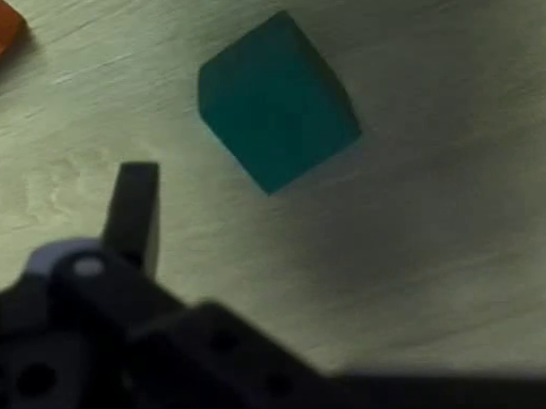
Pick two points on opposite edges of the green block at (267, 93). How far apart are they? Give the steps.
Real span ~ 6.6 cm
Endpoints: (232, 44), (318, 165)
Apparent span = sqrt((318 - 232)**2 + (165 - 44)**2) = 148 px
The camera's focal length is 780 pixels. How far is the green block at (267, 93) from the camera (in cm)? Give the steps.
Distance from the camera = focal length * real span / apparent span = 780 * 6.6 / 148 = 34.8 cm
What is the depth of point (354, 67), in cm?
36.6
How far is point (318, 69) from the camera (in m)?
0.33
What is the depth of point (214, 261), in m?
0.41
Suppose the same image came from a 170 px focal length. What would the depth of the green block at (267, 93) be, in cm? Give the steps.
Distance from the camera = focal length * real span / apparent span = 170 * 6.6 / 148 = 7.6 cm
